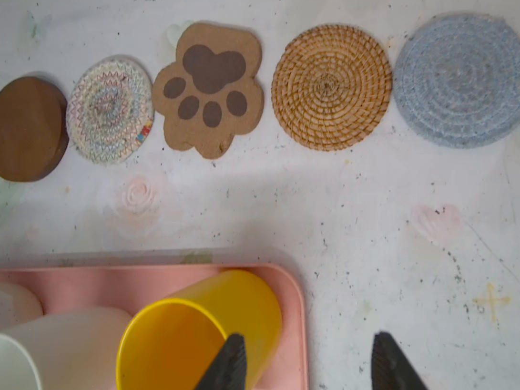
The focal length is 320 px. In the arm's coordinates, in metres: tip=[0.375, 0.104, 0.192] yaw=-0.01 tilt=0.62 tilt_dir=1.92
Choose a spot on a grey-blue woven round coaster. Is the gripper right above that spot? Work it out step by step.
Grey-blue woven round coaster: pixel (467, 68)
Going straight down, the gripper lands at: (356, 255)
Error right in the image: about 0.092 m
Error up in the image: about 0.142 m
Image right, in the arm's axes = (cos(yaw), sin(yaw)) = (cos(-0.01), sin(-0.01)) = (1.000, -0.010)
Image up, in the arm's axes = (-sin(yaw), cos(yaw)) = (0.010, 1.000)
Move = error right * image right + error up * image up = 0.092 * (1.000, -0.010) + 0.142 * (0.010, 1.000) = (0.093, 0.141) m
Goal = tip + move = (0.375, 0.104) + (0.093, 0.141) = (0.468, 0.245) m
Distance to move = sqrt(0.093^2 + 0.141^2) = 0.169 m
Lined up (within 0.02 m)? 0.169 >= 0.02, so no
